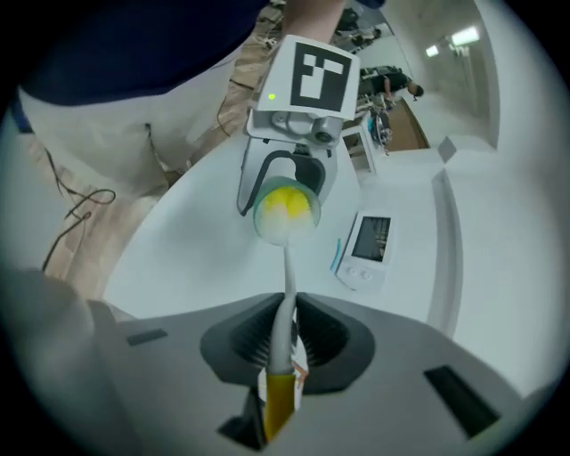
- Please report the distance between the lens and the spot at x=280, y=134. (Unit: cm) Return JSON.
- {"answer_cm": 12.5}
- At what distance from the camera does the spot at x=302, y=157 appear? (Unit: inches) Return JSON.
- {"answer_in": 6.2}
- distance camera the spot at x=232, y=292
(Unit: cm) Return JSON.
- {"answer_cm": 31.6}
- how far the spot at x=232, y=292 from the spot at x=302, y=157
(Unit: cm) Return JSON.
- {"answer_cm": 34.7}
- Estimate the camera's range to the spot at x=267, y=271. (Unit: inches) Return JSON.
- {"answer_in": 15.7}
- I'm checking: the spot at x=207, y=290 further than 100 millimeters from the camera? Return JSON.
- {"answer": true}
